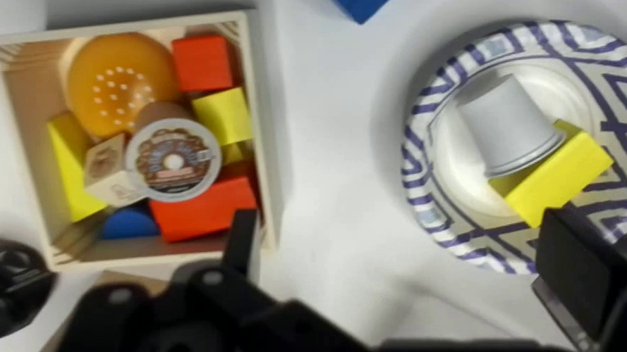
- Tell me the distance from the viewpoint to the wooden box near (258, 124). Answer in mm. Just the number.
= 267
- i need the depth for the yellow block near (564, 177)
Answer in mm. Just the number.
= 306
- I'd like the distance from the camera to point (173, 158). Answer in mm. Just the number.
= 273
- Which of these is closer to the viewer: point (175, 89) or point (453, 260)?
= point (175, 89)
- What's the camera depth reading for point (407, 29)? Answer in mm. Just the number.
= 312
- ok so point (25, 174) and point (542, 300), which one is further away from the camera in this shot
= point (542, 300)
- From where this photo was taken, how far away is point (149, 13)? Answer in mm. Just the number.
= 306
- Please determine how far apart the yellow block near (564, 177) and point (173, 158) are. Answer in mm. Just the number.
= 223
